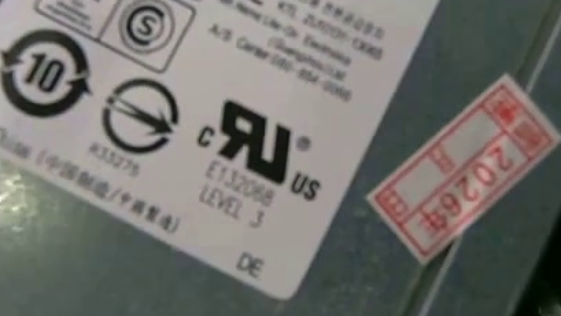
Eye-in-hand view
End to end, the red-and-white sticker spans about 15 millimetres.
The distance from the camera to the red-and-white sticker is 43 millimetres.
